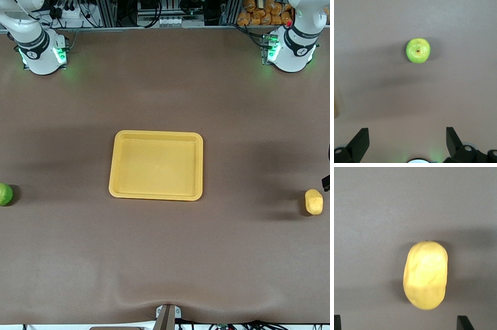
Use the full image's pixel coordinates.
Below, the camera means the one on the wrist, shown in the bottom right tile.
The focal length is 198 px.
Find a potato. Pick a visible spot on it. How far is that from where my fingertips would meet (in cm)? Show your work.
Where the fingertips would meet: pixel (399, 328), depth ~ 16.4 cm
Potato: pixel (425, 275), depth ~ 22.5 cm
Ahead = object depth - fingertip depth = 22.5 - 16.4 = 6.1 cm
Right of the fingertips ~ 2.6 cm
Down from the fingertips ~ -3.8 cm
Distance = sqrt(ahead**2 + right**2 + down**2) = sqrt(6.1**2 + 2.6**2 + (-3.8)**2) = 7.6 cm
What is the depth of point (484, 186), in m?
0.28
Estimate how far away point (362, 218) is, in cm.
29.3
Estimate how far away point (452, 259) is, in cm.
28.9
